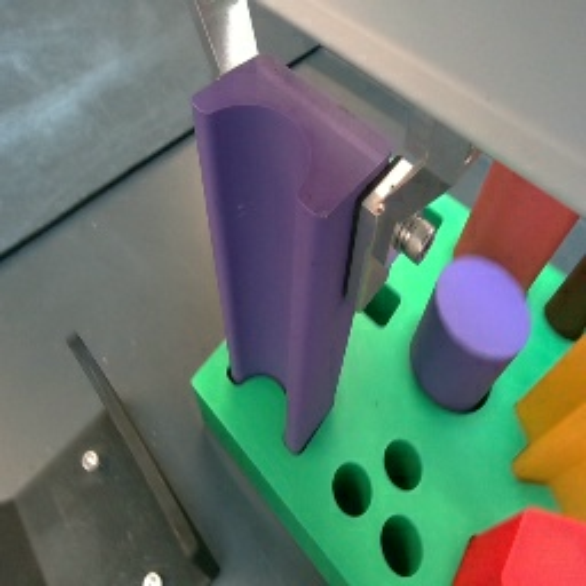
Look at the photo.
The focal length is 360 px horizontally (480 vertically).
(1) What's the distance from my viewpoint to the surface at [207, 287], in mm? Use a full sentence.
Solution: The surface at [207, 287] has a depth from the camera of 315 mm.
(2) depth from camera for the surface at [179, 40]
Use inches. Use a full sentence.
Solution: Looking through the camera, the surface at [179, 40] is about 15.7 in away.
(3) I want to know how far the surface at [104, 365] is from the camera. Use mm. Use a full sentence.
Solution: The camera is separated from the surface at [104, 365] by 280 mm.
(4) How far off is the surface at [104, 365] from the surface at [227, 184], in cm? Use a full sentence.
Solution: The straight-line distance between the surface at [227, 184] and the surface at [104, 365] is 19.9 cm.
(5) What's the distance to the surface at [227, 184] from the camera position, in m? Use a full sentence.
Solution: The camera sees the surface at [227, 184] at a depth of 0.140 m.
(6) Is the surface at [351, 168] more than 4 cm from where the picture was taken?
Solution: Yep
